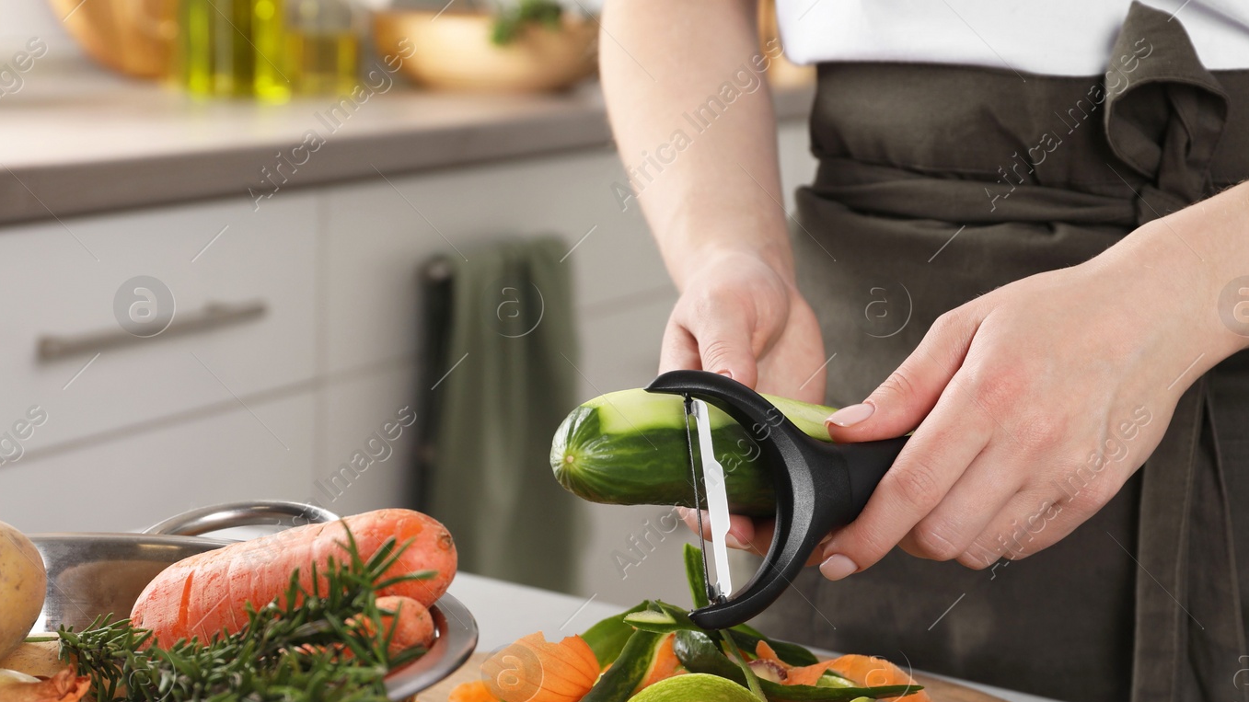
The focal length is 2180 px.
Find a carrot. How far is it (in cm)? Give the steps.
Position in the image: (271, 569)
Opposite edges: (133, 611), (448, 535)
Apparent size = √((448 - 133)² + (611 - 535)²) = 324 px
True size ≈ 12.1 cm
Depth = focal length × true size / apparent size = 2180 × 12.1 / 324 = 81.4 cm
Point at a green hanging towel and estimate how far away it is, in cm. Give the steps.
Position in the image: (502, 408)
Opposite edges: (498, 246), (507, 579)
Apparent size = √((507 - 498)² + (579 - 246)²) = 333 px
True size ≈ 34.6 cm
Depth = focal length × true size / apparent size = 2180 × 34.6 / 333 = 226.5 cm
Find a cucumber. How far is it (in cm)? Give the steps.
Position in the image: (657, 451)
Opposite edges: (549, 454), (828, 439)
Apparent size = √((828 - 549)² + (454 - 439)²) = 279 px
True size ≈ 11.6 cm
Depth = focal length × true size / apparent size = 2180 × 11.6 / 279 = 90.6 cm
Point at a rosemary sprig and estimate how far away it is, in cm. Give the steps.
Position in the image: (264, 658)
Opposite edges: (78, 673), (423, 650)
Apparent size = √((423 - 78)² + (673 - 650)²) = 346 px
True size ≈ 11.8 cm
Depth = focal length × true size / apparent size = 2180 × 11.8 / 346 = 74.3 cm
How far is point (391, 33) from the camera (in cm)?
267.3
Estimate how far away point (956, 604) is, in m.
1.234
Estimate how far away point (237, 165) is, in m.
1.815
